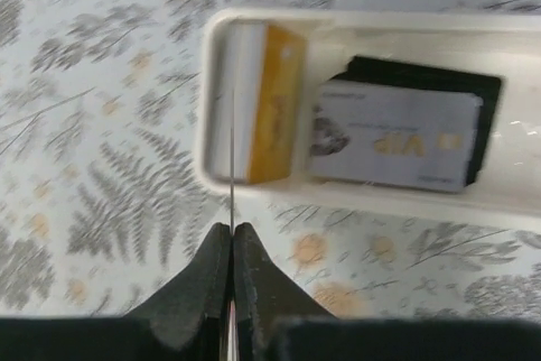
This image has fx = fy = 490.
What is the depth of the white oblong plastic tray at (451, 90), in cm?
26.3
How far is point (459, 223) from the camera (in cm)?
28.4
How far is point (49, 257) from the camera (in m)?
0.376
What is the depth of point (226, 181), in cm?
27.0
